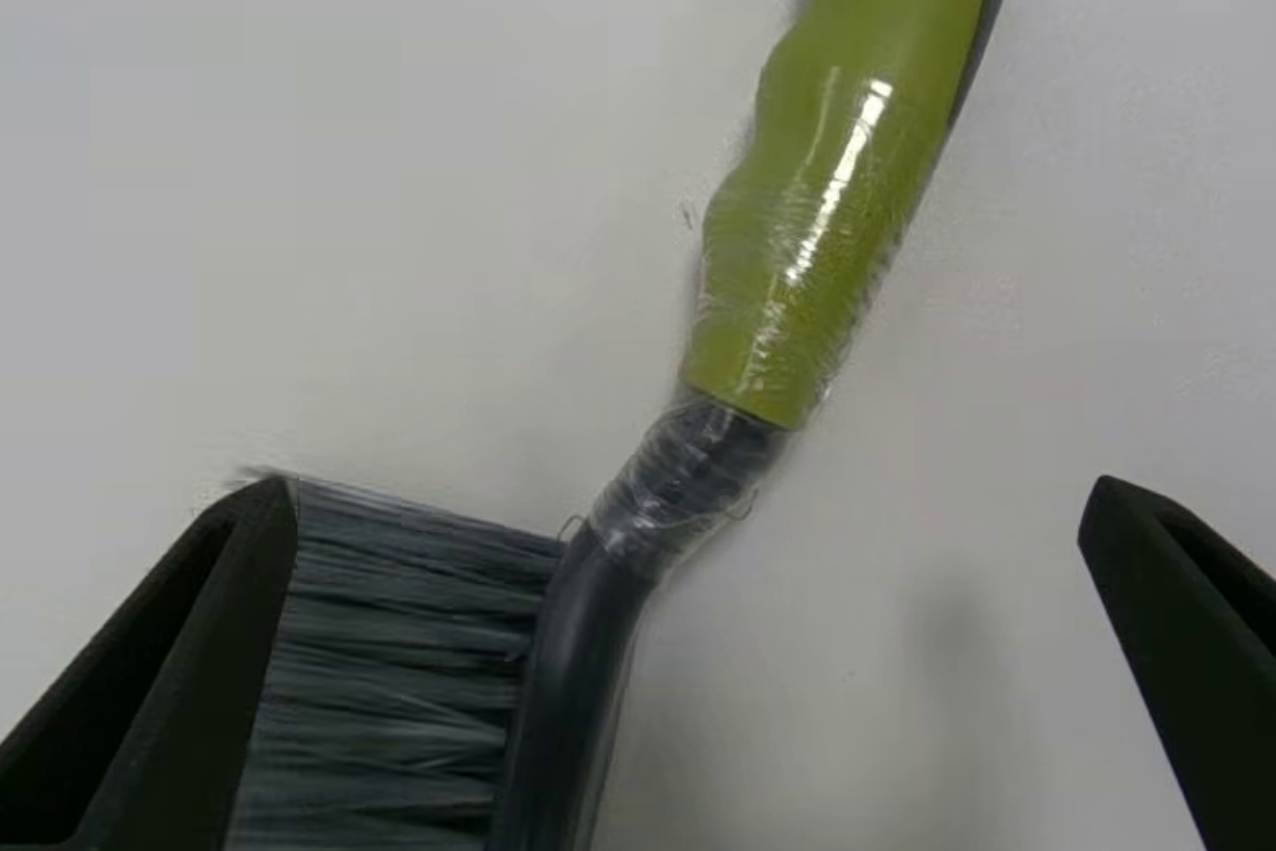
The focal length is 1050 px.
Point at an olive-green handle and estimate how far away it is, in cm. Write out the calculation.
Position in the image: (812, 203)
Opposite edges: (751, 142), (915, 207)
Apparent size = √((915 - 751)² + (207 - 142)²) = 176 px
Actual size ≈ 2.6 cm
Distance from the camera = focal length · actual size / apparent size = 1050 · 2.6 / 176 = 15.5 cm
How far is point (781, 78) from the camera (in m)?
0.150
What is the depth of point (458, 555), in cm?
17.1
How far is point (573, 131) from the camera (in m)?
0.179
